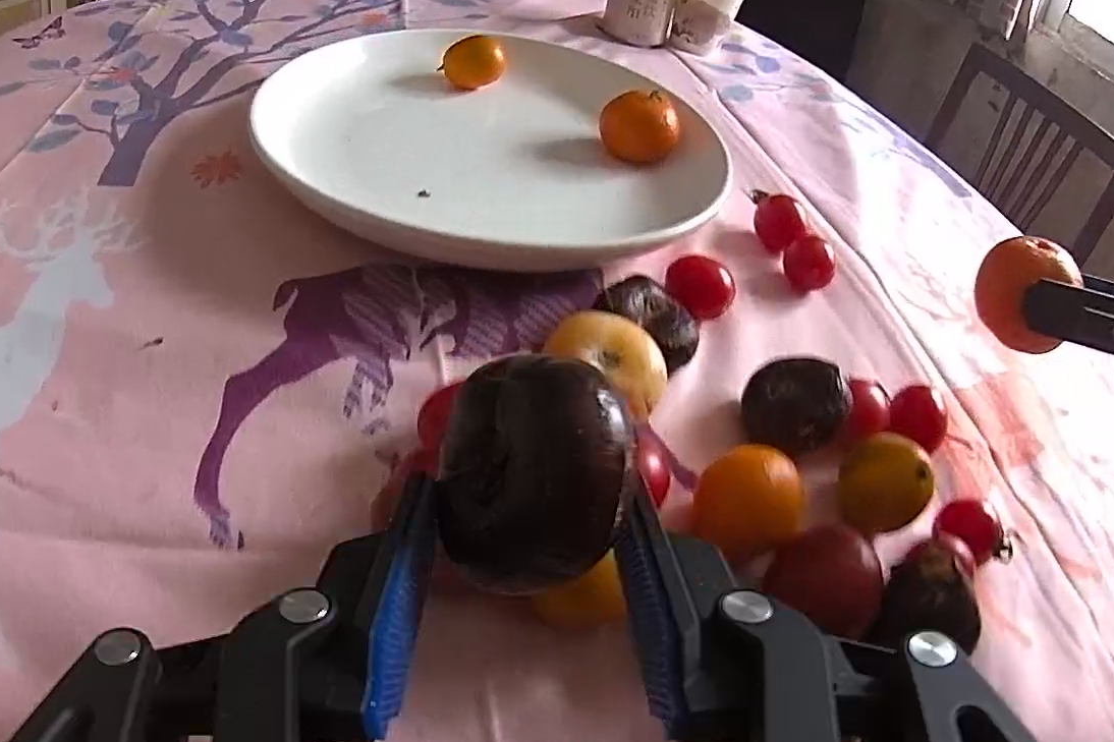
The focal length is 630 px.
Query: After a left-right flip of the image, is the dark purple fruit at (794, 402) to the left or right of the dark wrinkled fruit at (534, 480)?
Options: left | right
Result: left
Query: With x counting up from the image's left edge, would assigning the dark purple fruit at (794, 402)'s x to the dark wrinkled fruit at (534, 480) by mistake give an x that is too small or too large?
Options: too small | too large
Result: too large
